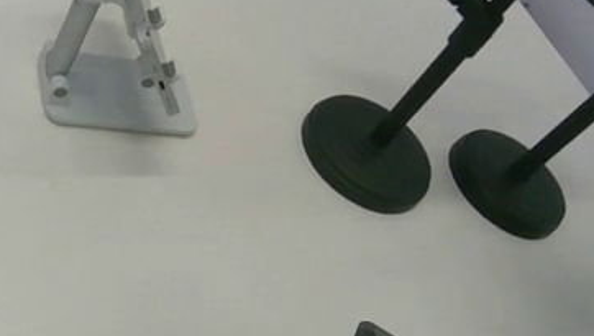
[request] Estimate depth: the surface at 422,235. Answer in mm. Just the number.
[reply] 568
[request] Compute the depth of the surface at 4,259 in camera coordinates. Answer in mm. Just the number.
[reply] 372
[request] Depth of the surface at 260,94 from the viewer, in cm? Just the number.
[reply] 58.2
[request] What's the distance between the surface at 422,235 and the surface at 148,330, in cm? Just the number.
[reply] 25.4
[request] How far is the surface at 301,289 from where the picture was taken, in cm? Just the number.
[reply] 46.9
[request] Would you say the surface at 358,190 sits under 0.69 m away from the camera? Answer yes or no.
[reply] yes
